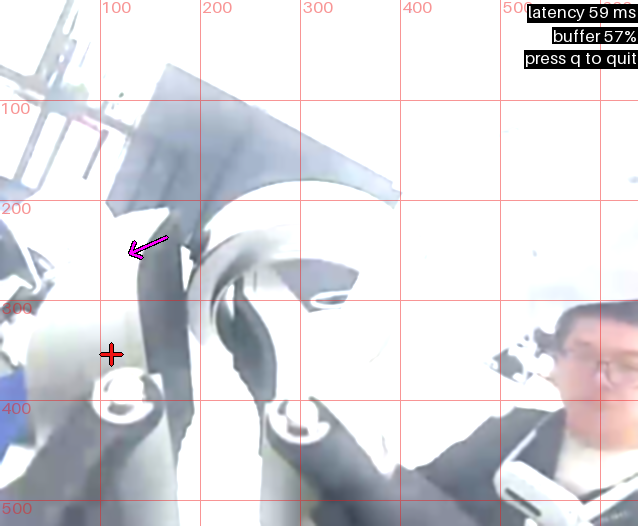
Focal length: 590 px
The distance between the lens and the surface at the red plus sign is 0.10 m.
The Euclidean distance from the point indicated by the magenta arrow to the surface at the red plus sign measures 0.02 m.
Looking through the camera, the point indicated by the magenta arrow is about 0.11 m away.
